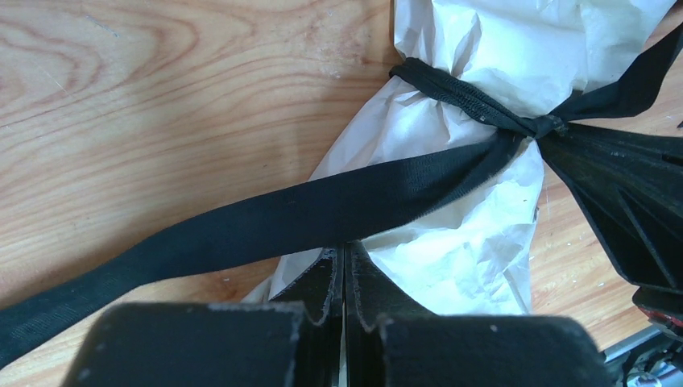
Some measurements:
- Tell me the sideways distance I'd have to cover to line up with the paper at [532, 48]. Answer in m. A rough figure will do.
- 0.06 m to the right
